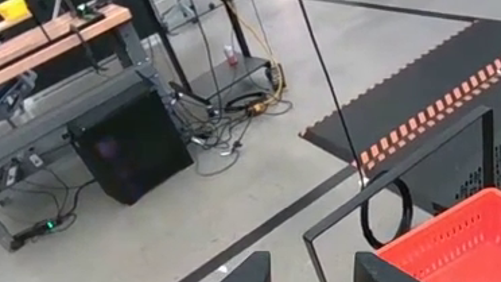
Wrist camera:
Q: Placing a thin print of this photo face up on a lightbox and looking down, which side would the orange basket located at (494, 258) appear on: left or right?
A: right
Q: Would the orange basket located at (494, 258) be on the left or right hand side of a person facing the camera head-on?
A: left
